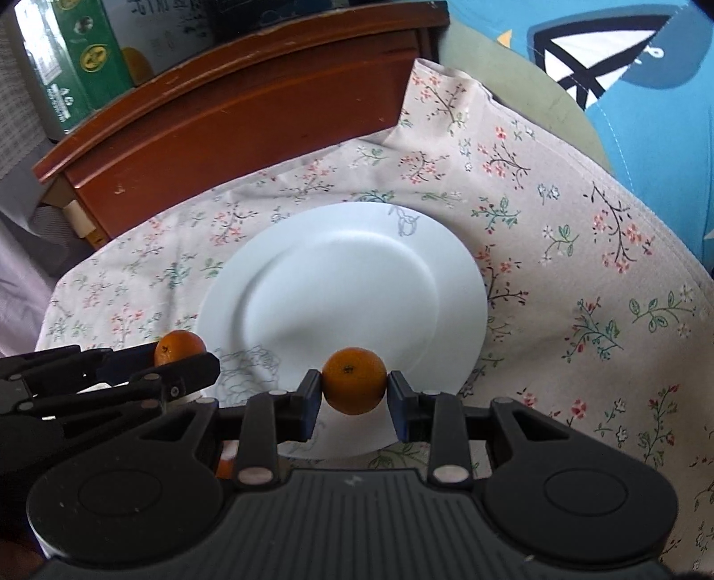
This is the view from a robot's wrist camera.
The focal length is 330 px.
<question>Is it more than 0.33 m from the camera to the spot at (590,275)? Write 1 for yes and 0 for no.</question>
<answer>0</answer>
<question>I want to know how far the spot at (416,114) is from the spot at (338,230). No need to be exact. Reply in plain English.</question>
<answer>A string stretched from the spot at (416,114) to the spot at (338,230) would measure 0.16 m.</answer>
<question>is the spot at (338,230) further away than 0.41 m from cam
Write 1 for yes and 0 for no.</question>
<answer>0</answer>
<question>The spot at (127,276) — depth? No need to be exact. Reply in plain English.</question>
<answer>The distance between the camera and the spot at (127,276) comes out to 0.32 m.</answer>
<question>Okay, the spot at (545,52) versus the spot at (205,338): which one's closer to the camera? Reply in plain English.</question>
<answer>Measured from the camera, the closer of the spot at (545,52) and the spot at (205,338) is the spot at (545,52).</answer>
